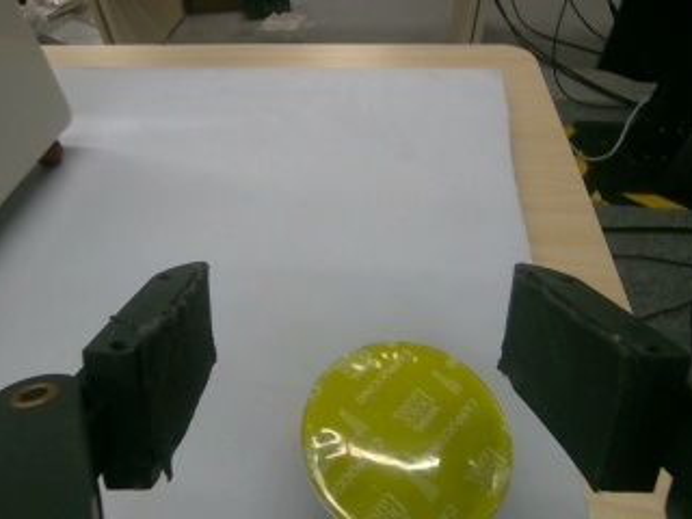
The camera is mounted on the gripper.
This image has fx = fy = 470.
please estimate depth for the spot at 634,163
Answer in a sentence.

In camera coordinates, the spot at 634,163 has a depth of 1438 millimetres.

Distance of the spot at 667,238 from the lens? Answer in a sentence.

Looking through the camera, the spot at 667,238 is about 1270 millimetres away.

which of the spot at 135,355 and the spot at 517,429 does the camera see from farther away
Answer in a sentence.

As for the spot at 135,355 and the spot at 517,429, the farther away is the spot at 517,429.

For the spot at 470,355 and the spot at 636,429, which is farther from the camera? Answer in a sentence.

Of the two, the spot at 470,355 and the spot at 636,429, the farther is the spot at 470,355.

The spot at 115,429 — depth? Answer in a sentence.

The picture puts the spot at 115,429 at a depth of 66 millimetres.

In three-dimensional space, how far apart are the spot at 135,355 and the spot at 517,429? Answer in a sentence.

Between the spot at 135,355 and the spot at 517,429, the distance is 136 millimetres.

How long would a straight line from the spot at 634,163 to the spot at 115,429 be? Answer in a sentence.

The distance separating the spot at 634,163 and the spot at 115,429 is roughly 1661 millimetres.

